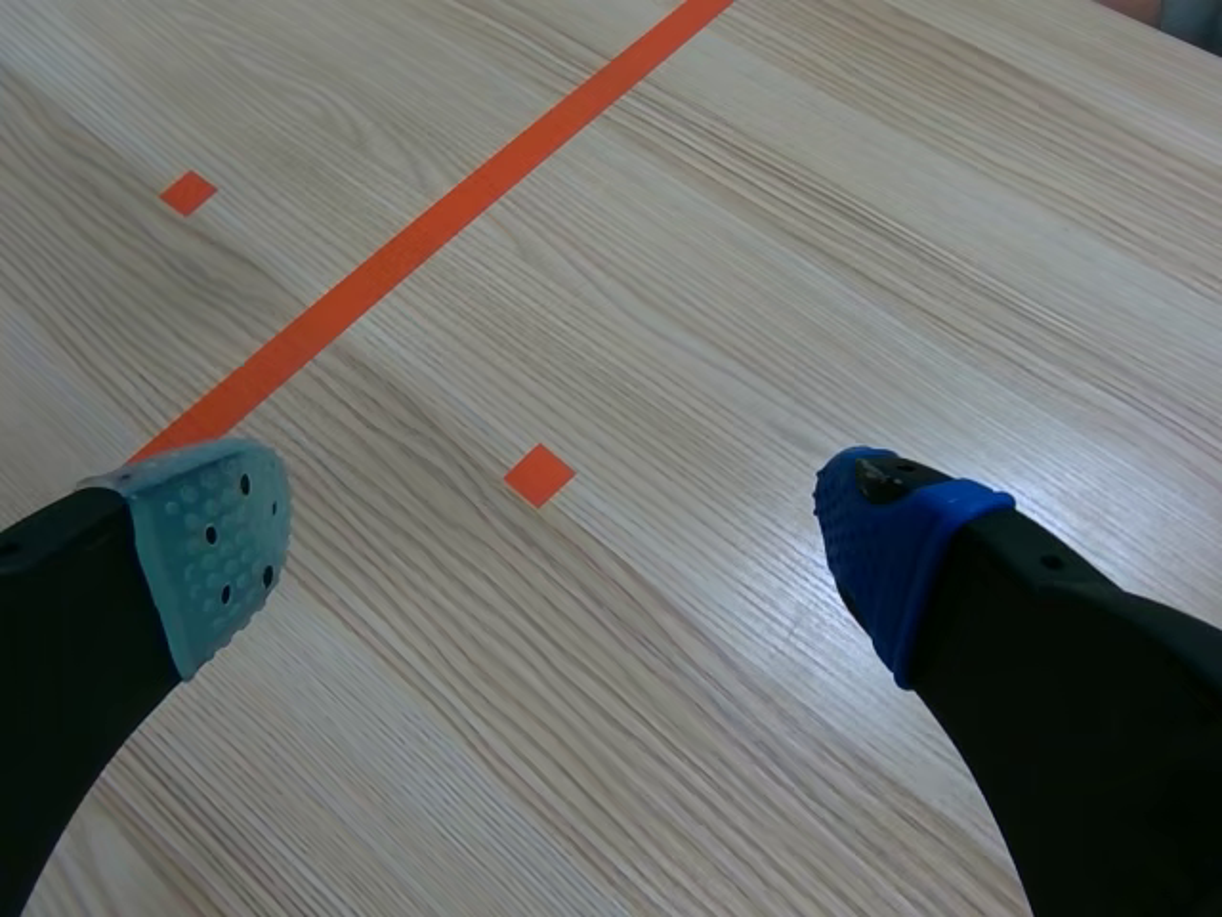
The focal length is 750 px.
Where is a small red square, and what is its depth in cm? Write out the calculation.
Pixel: (541, 472)
Edge pixels: (521, 493), (556, 458)
Apparent size = √((556 - 521)² + (493 - 458)²) = 49 px
True size ≈ 1.9 cm
Depth = focal length · true size / apparent size = 750 · 1.9 / 49 = 29.1 cm
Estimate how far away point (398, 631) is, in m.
0.261
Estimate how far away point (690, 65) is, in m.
0.383
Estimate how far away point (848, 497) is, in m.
0.108
